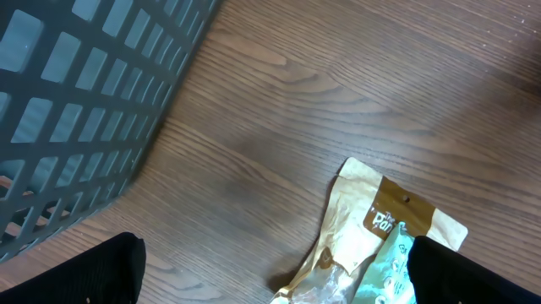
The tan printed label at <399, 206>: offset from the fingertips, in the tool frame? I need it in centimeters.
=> You'd move 13.8 cm to the right, 11.0 cm down and 17.0 cm forward.
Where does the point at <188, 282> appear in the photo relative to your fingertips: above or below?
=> In the photo, the point at <188, 282> is below the fingertips.
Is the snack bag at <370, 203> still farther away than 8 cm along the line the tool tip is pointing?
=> yes
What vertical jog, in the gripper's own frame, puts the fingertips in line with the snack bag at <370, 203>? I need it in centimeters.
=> For the arm to point straight at the snack bag at <370, 203>, its up/down shift in the tool frame is 10.3 cm down.
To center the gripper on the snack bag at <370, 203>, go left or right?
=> The snack bag at <370, 203>? right.
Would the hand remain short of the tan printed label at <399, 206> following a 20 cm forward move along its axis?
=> no
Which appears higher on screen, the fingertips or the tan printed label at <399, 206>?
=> In the picture, the tan printed label at <399, 206> appears higher than the fingertips.
